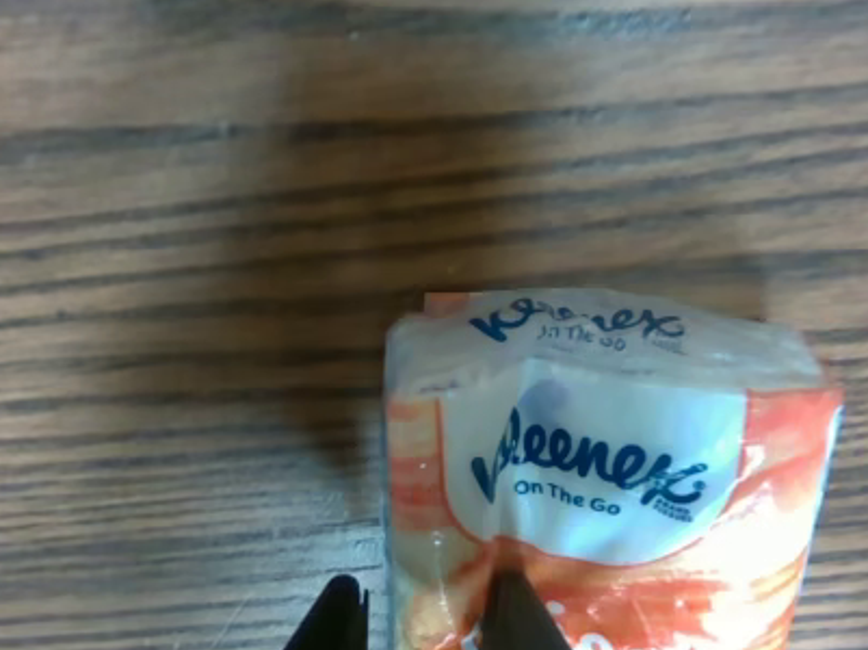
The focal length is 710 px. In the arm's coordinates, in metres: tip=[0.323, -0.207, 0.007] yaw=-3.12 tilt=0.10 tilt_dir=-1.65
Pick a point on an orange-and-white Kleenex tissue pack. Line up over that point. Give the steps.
Orange-and-white Kleenex tissue pack: pixel (613, 419)
Going straight down, the gripper lands at: (408, 612)
Offset right in the image ≈ 0.024 m
Offset up in the image ≈ 0.031 m
Image right, in the arm's axes = (cos(yaw), sin(yaw)) = (cos(-3.12), sin(-3.12)) = (-1.000, -0.022)
Image up, in the arm's axes = (-sin(yaw), cos(yaw)) = (0.022, -1.000)
Move = offset right × image right + offset up × image up = 0.024 × (-1.000, -0.022) + 0.031 × (0.022, -1.000) = (-0.023, -0.032) m
Goal = tip + move = (0.323, -0.207) + (-0.023, -0.032) = (0.300, -0.239) m
Length of the move = √((-0.023)² + (-0.032)²) = 0.039 m
Already lined up (within 0.02 m)? 0.039 ≥ 0.02, so no
